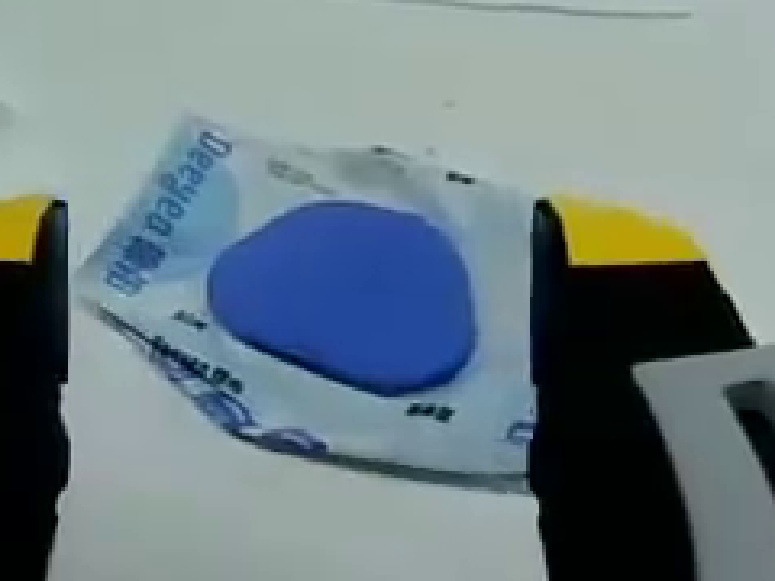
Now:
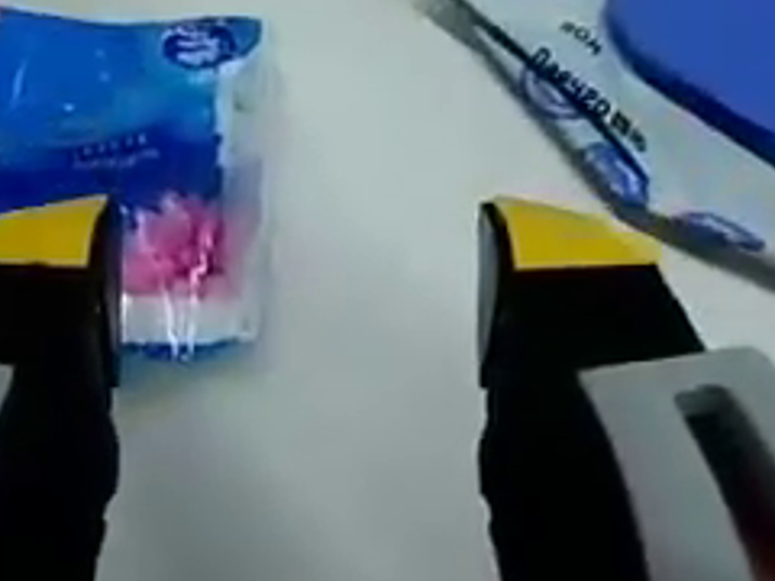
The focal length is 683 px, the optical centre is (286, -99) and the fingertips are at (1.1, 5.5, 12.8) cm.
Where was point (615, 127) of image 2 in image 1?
[216, 379]
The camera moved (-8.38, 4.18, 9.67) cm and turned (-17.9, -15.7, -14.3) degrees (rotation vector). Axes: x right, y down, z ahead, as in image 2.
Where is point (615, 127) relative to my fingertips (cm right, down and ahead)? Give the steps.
Match in image 1: (216, 379)
Lens distortion: too large to triangulate
Depth by eye ~ 15.8 cm
Right of the camera ~ 8.7 cm
Down from the camera ~ 6.0 cm
From the fingertips = (right, down, depth) - fingertips = (8.7, 6.0, 15.8) - (1.1, 5.5, 12.8) = (7.6, 0.5, 3.0) cm
Would closing now pinch that exact spot? no
